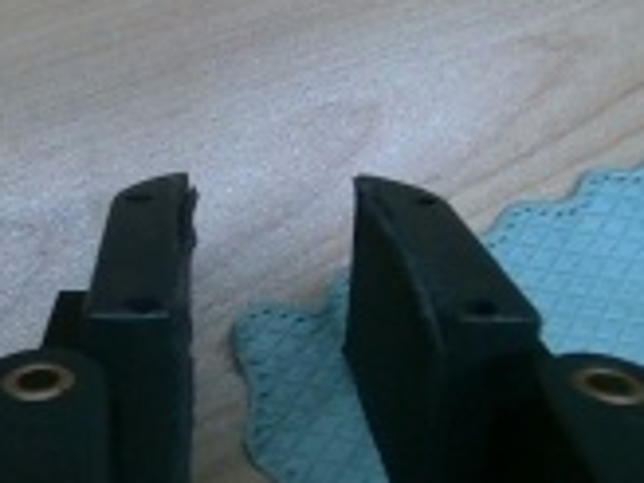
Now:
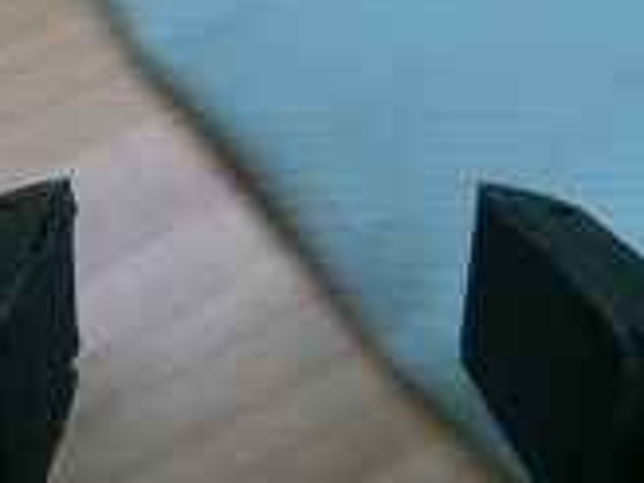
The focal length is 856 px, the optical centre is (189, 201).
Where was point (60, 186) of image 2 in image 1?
on the gripper
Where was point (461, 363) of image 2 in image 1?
on the gripper
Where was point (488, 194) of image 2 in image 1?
on the gripper
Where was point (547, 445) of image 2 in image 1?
on the gripper
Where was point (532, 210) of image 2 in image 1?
on the gripper
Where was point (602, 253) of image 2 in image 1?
on the gripper
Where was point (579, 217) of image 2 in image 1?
on the gripper
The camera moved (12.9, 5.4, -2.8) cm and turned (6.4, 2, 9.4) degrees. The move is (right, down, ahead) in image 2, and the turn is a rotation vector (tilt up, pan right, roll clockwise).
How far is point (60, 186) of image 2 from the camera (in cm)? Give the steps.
Same point in image 1: it moves with the camera, so can't triangulate
Depth ~ 9.7 cm
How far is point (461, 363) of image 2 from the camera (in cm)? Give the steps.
Same point in image 1: it moves with the camera, so can't triangulate
Depth ~ 11.8 cm
